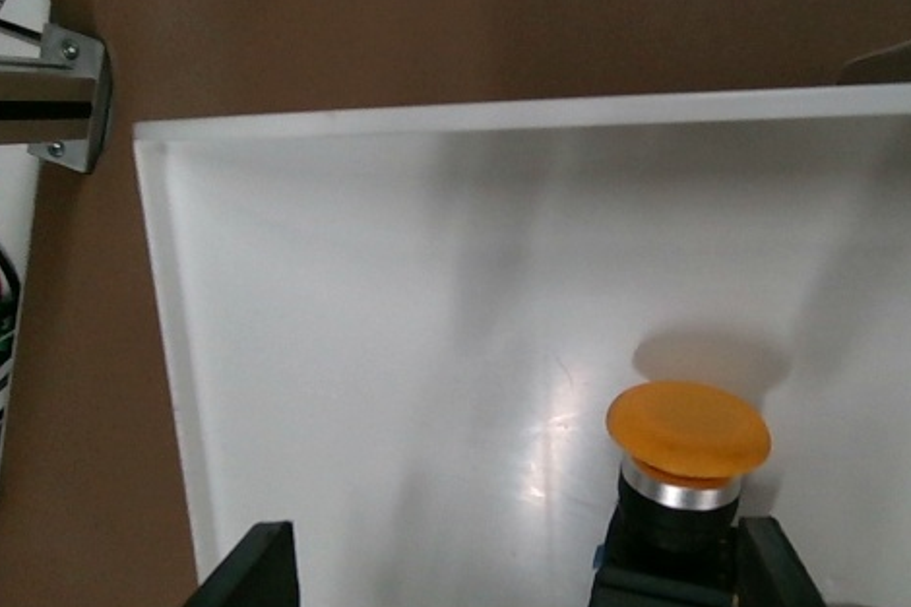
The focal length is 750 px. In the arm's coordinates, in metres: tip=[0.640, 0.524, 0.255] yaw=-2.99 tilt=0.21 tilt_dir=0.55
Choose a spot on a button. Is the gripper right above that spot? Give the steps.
Button: at (681, 538)
Going straight down, the gripper lands at: (561, 436)
Gap right in the image ≈ 0.035 m
Gap up in the image ≈ -0.010 m
Image right, in the arm's axes = (cos(yaw), sin(yaw)) = (cos(-2.99), sin(-2.99)) = (-0.989, -0.151)
Image up, in the arm's axes = (-sin(yaw), cos(yaw)) = (0.151, -0.989)
Move = gap right × image right + gap up × image up = 0.035 × (-0.989, -0.151) + (-0.010) × (0.151, -0.989) = (-0.036, 0.005) m
Goal = tip + move = (0.640, 0.524) + (-0.036, 0.005) = (0.604, 0.529) m
Length of the move = √((-0.036)² + 0.005²) = 0.036 m
Lined up (within 0.02 m)? 0.036 ≥ 0.02, so no
